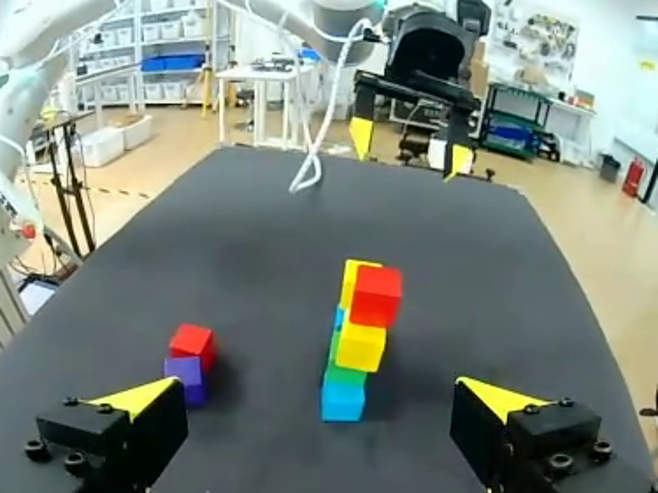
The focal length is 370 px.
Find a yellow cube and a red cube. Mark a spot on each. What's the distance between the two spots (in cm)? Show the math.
Yellow cube: at (362, 344), depth ≈ 24.3 cm
Red cube: at (378, 297), depth ≈ 23.6 cm
Gap in the image plane ≈ 3.4 cm
Depth gap = 24.3 - 23.6 = 0.7 cm
Distance = sqrt(gap in the image plane^2 + depth gap^2) = sqrt(3.4^2 + 0.7^2) = 3.5 cm
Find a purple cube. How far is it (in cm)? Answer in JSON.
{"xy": [178, 367], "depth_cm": 27.1}
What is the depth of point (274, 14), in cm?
53.9
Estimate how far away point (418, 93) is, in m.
0.374
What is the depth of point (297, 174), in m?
0.674
